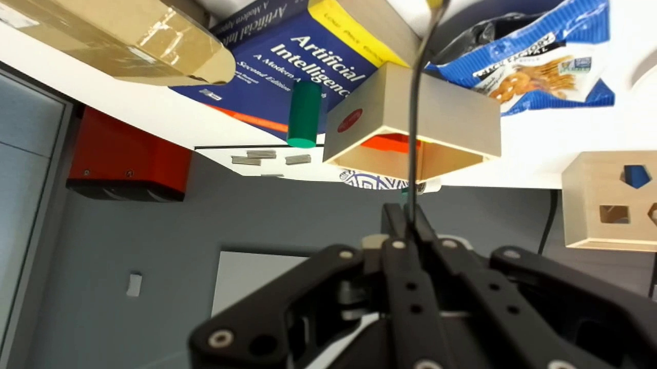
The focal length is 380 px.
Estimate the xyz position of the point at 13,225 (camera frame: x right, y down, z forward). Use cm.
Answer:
(-192.4, 23.8, 227.7)

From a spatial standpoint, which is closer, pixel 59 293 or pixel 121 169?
pixel 121 169

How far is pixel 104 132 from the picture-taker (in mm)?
2108

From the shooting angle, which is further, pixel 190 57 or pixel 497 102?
pixel 497 102

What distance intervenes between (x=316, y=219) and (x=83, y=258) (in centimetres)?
157.1

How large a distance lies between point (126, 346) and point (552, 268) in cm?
259.8

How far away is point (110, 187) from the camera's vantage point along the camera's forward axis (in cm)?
202.8

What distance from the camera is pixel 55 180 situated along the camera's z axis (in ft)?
8.176

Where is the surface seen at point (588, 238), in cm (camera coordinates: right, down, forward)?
(40.1, 8.1, 58.7)

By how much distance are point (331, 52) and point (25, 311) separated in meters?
2.909

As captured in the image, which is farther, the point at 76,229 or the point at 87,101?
the point at 76,229

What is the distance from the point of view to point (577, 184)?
63.6cm

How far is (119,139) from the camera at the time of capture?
6.763ft

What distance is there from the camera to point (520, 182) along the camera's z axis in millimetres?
808

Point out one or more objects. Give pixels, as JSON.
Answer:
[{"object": "slicer", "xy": [413, 128]}]

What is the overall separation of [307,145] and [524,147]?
1.347 feet

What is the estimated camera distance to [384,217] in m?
0.158

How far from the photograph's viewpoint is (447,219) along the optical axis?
1.840 meters
